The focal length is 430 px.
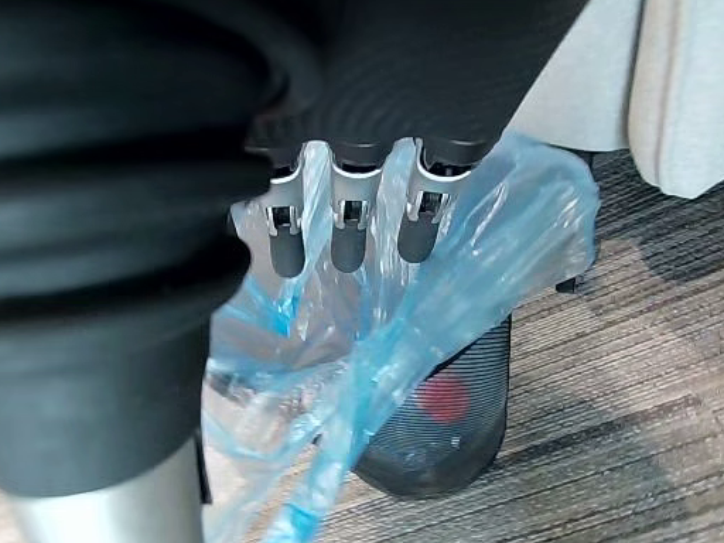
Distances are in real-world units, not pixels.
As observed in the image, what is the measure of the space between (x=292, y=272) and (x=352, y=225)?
33mm

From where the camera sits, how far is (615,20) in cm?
25.7

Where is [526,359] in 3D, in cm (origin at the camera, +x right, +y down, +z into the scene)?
(19.2, 10.5, 51.7)

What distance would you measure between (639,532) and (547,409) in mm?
147

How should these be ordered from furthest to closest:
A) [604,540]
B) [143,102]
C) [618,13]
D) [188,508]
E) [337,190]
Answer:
1. [604,540]
2. [618,13]
3. [337,190]
4. [188,508]
5. [143,102]

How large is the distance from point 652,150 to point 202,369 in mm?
346

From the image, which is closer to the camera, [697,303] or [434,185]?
[434,185]

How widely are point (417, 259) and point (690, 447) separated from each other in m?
0.483

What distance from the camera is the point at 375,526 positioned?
51.1 cm

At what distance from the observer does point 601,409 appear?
0.492m

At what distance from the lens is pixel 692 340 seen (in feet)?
1.606

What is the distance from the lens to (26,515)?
2.20 inches

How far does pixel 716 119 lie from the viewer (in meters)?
0.308

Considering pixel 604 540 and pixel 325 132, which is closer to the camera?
pixel 325 132

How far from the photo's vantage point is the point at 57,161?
0.040 m

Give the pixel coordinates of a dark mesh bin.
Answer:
(480, 431)

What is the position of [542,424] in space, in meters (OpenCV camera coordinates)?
(0.204, 0.175, 0.500)

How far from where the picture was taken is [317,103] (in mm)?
70
